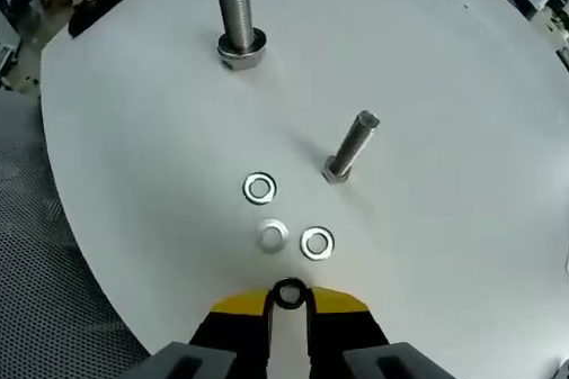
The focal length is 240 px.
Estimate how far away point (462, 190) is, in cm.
13.8
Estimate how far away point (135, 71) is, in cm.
16.7
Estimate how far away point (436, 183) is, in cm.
14.0
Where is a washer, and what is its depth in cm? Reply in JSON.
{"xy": [317, 231], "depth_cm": 13.2}
